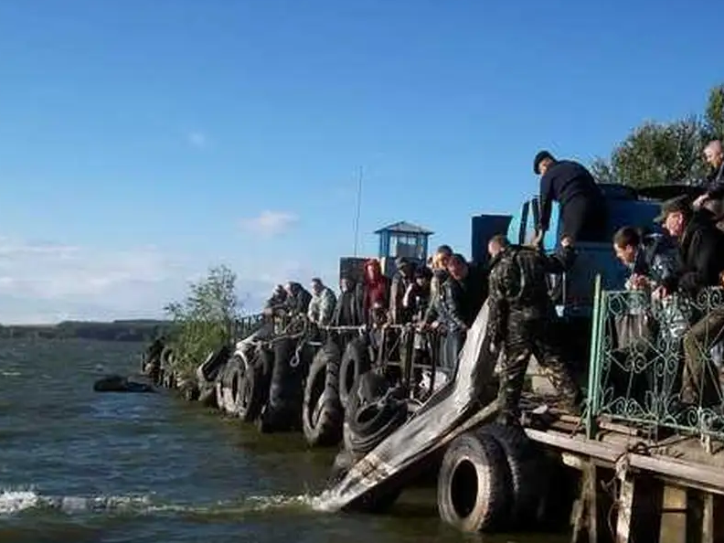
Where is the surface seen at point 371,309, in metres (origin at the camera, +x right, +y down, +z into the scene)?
(0.14, 0.55, 16.25)

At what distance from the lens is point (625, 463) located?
8194mm

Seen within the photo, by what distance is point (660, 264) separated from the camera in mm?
8810

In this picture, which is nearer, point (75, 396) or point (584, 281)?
point (584, 281)

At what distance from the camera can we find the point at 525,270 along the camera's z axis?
9.62 metres

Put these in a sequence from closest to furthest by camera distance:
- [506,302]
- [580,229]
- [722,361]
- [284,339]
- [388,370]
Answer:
[722,361]
[506,302]
[580,229]
[388,370]
[284,339]

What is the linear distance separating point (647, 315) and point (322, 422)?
330 inches

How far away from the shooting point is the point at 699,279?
803cm

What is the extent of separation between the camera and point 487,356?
10.2 metres

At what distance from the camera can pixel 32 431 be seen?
801 inches

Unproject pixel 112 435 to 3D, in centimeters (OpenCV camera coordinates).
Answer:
(-438, 288, 1977)

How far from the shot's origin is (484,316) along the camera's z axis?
10187 millimetres

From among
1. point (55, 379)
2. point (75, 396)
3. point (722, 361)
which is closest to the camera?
point (722, 361)

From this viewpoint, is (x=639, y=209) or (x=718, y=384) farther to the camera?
(x=639, y=209)

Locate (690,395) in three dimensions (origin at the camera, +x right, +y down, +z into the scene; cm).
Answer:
(245, 92, 827)

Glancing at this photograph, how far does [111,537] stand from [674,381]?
5202 mm

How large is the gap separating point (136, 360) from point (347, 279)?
5662 cm

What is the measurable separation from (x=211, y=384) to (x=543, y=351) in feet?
58.0

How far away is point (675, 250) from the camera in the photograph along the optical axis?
8993 mm

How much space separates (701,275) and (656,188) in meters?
5.54

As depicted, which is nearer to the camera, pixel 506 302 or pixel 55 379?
pixel 506 302

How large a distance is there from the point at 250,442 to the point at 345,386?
2.79 metres

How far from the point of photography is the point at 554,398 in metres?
10.5
